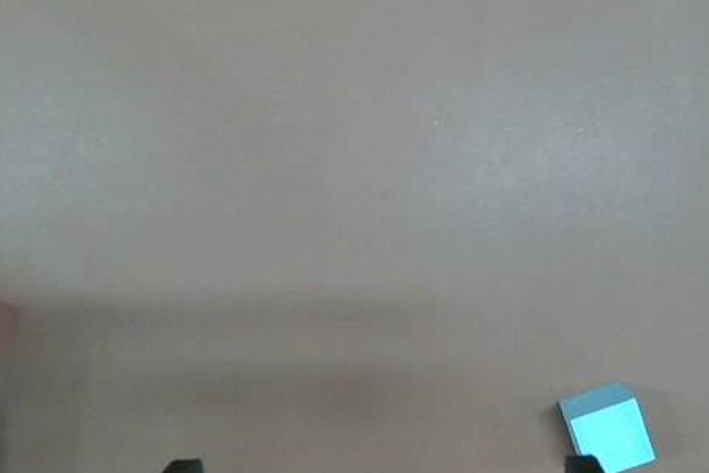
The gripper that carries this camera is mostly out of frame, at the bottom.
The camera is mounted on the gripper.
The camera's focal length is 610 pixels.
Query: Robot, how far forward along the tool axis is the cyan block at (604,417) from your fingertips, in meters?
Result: 0.357 m ahead.
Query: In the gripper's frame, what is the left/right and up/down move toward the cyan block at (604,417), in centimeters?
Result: The gripper should go 17.0 cm to the right and 13.6 cm down.
